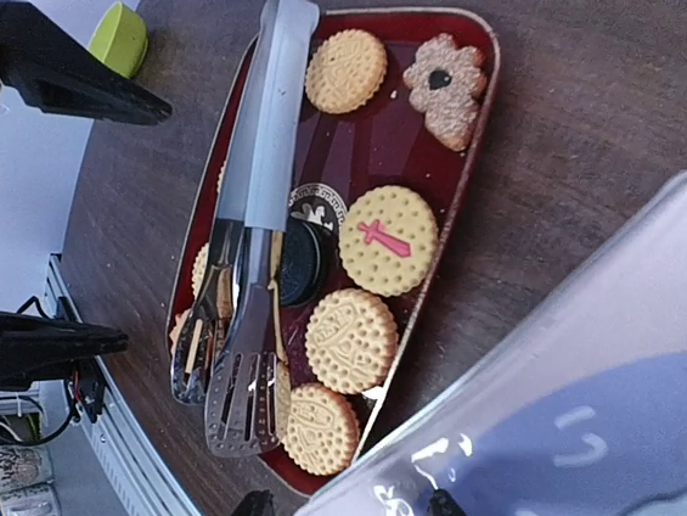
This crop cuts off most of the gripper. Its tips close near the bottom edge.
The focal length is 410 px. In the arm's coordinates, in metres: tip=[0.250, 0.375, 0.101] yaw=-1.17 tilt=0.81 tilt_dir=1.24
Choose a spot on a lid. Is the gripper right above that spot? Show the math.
Lid: at (575, 443)
Going straight down, the gripper lands at: (386, 488)
Gap right in the image: about 0.051 m
Gap up in the image: about 0.018 m
Image right, in the arm's axes = (cos(yaw), sin(yaw)) = (cos(-1.17), sin(-1.17)) = (0.390, -0.921)
Image up, in the arm's axes = (-sin(yaw), cos(yaw)) = (0.921, 0.390)
Move = gap right * image right + gap up * image up = 0.051 * (0.390, -0.921) + 0.018 * (0.921, 0.390) = (0.036, -0.040) m
Target = tip + move = (0.250, 0.375) + (0.036, -0.040) = (0.286, 0.335) m
Distance to move = sqrt(0.036^2 + (-0.040)^2) = 0.054 m
Lined up (within 0.02 m)? 0.054 >= 0.02, so no
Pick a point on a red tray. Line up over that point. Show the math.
Red tray: at (378, 145)
Going straight down, the gripper lands at: (386, 488)
Gap right in the image: about -0.037 m
Gap up in the image: about 0.131 m
Image right, in the arm's axes = (cos(yaw), sin(yaw)) = (cos(-1.17), sin(-1.17)) = (0.390, -0.921)
Image up, in the arm's axes = (-sin(yaw), cos(yaw)) = (0.921, 0.390)
Move = gap right * image right + gap up * image up = -0.037 * (0.390, -0.921) + 0.131 * (0.921, 0.390) = (0.106, 0.085) m
Target = tip + move = (0.250, 0.375) + (0.106, 0.085) = (0.356, 0.460) m
Distance to move = sqrt(0.106^2 + 0.085^2) = 0.136 m
Already lined up (within 0.02 m)? 0.136 >= 0.02, so no
